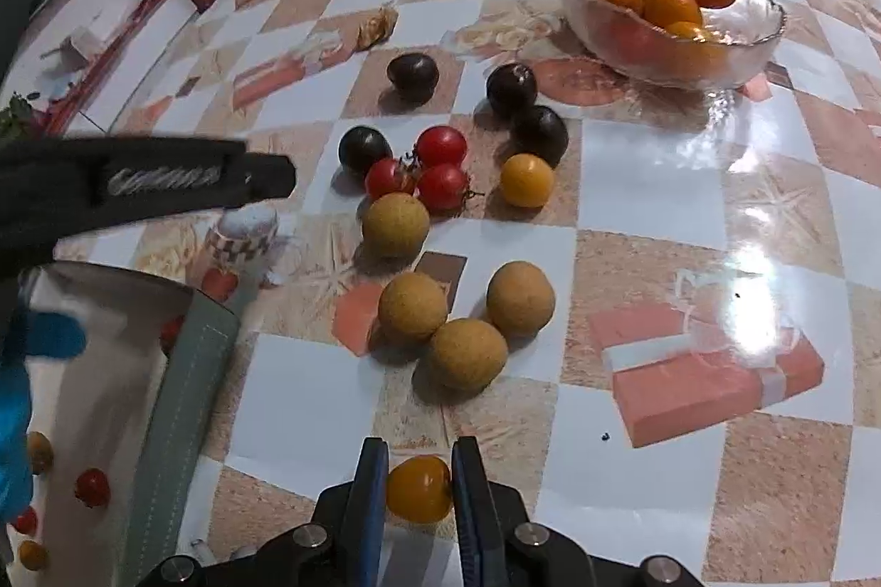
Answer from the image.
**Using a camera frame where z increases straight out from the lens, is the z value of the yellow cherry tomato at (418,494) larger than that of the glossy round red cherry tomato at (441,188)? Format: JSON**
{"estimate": "no"}

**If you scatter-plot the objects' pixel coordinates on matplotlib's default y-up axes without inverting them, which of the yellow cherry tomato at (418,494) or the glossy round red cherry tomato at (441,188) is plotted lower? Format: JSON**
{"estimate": "the glossy round red cherry tomato"}

